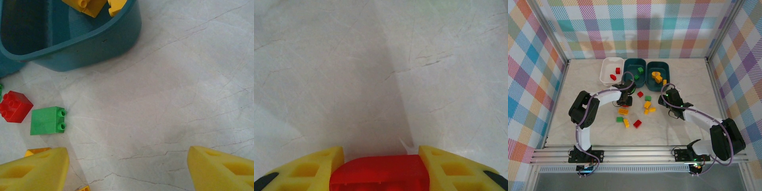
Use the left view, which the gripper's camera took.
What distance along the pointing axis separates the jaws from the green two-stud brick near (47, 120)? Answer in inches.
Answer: 3.4 in.
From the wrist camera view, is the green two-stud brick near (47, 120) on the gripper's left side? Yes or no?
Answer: Yes.
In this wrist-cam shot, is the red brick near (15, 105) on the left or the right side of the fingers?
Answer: Left.
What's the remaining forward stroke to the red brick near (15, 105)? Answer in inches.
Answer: 4.1 in.
